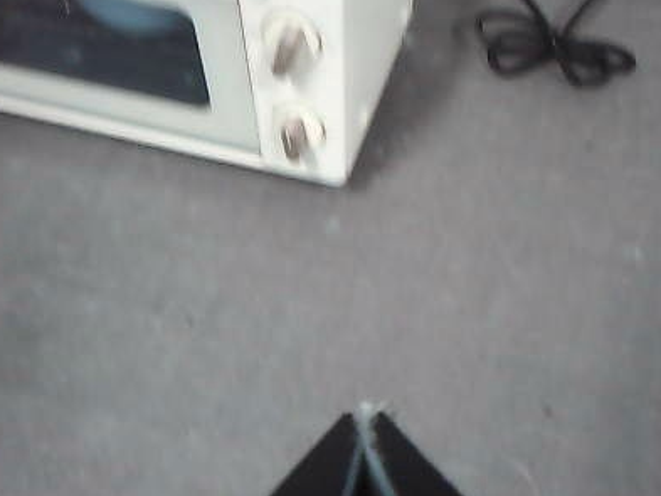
(1) what depth is pixel <0, 145> at
[1] 125 cm [2] 62 cm [3] 88 cm [4] 44 cm
Solution: 2
(2) From the camera's point of view, which is nearer: pixel <650, 327> or pixel <274, 172>?
[1] pixel <274, 172> [2] pixel <650, 327>
Solution: 2
(3) Range to pixel <132, 179>?
[1] 60 cm [2] 29 cm
Solution: 1
(4) Could you estimate how far pixel <121, 46> is from the camera?
[1] 81 cm [2] 21 cm [3] 52 cm [4] 33 cm
Solution: 3
(5) Give the depth of pixel <560, 73> relative to the camera.
[1] 66 cm [2] 132 cm [3] 93 cm [4] 185 cm
Solution: 1
(6) How far is pixel <22, 174> from where the picture was taken?
[1] 60 cm [2] 37 cm
Solution: 1
